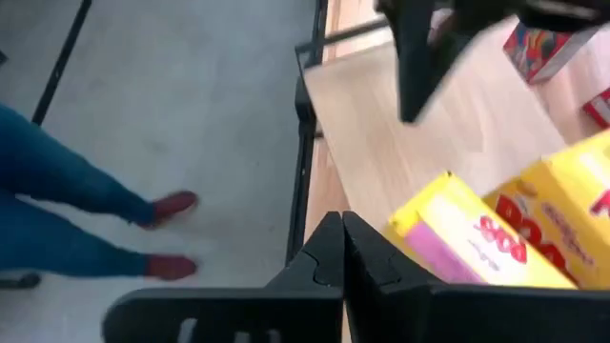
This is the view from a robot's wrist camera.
**Question:** The point at (291, 190) is how far from the camera in cm? Answer in a sentence.
**Answer:** The estimated depth of the point at (291, 190) from the camera is 137.9 cm.

**Question:** The point at (30, 236) is how far from the camera in cm? Answer in a sentence.
**Answer:** The estimated depth of the point at (30, 236) from the camera is 73.3 cm.

**Question:** The point at (459, 217) is how far from the camera in cm? Answer in a sentence.
**Answer:** The estimated depth of the point at (459, 217) from the camera is 13.6 cm.

**Question:** The point at (150, 88) is how far from the camera in cm? Answer in a sentence.
**Answer:** The estimated depth of the point at (150, 88) from the camera is 166.3 cm.

**Question:** The point at (592, 179) is how far from the camera in cm? Answer in a sentence.
**Answer:** The estimated depth of the point at (592, 179) from the camera is 13.4 cm.

